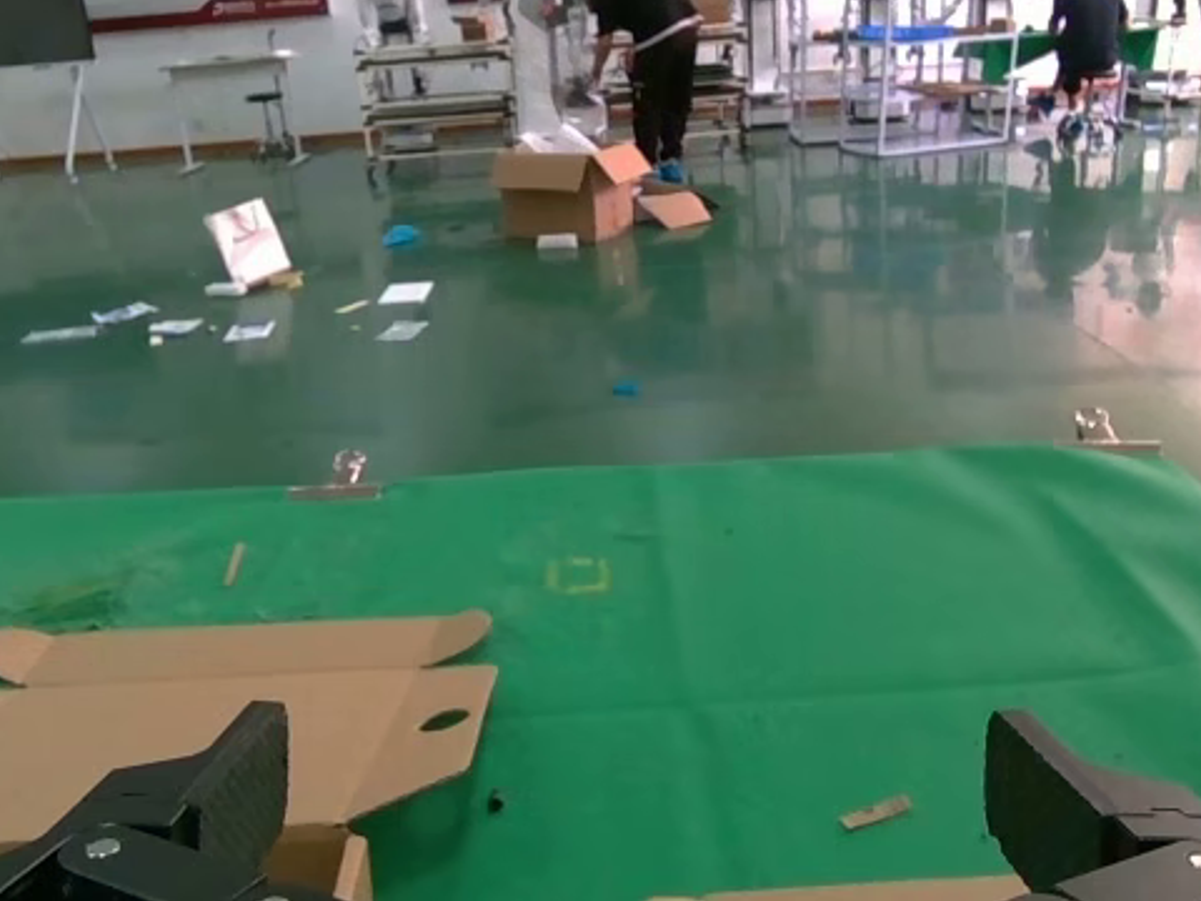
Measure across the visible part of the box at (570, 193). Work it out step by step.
Actual span ~ 62.4 cm
Edges: (501, 195), (632, 192)
Span in pixels = sqrt((632 - 501)**2 + (195 - 192)**2) = 131 px
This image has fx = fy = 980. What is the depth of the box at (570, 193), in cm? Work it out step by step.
Distance = focal length * actual span / span in pixels = 980 * 62.4 / 131 = 466.8 cm
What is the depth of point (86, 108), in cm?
638.4
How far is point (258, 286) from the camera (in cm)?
429.6
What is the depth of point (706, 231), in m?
4.824
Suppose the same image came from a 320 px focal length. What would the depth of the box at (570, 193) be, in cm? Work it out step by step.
Distance = focal length * actual span / span in pixels = 320 * 62.4 / 131 = 152.4 cm
